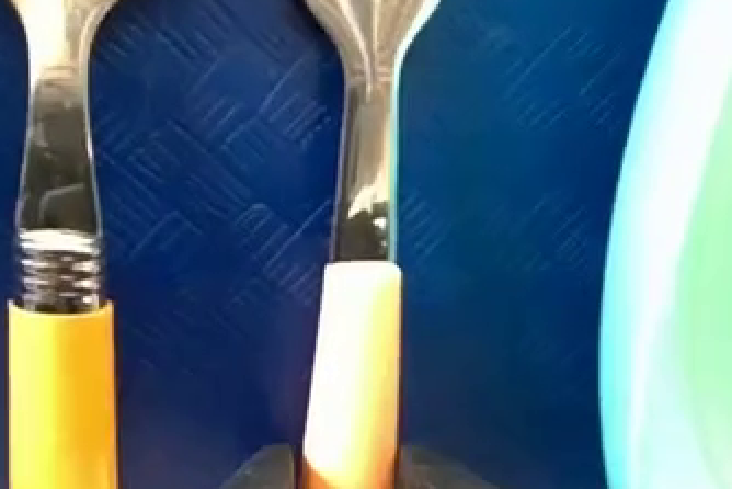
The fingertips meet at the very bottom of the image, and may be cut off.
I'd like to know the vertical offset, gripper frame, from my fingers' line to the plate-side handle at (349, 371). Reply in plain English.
Should be 0.016 m up.
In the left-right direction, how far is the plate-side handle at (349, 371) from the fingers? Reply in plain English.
It comes to 0.001 m left.
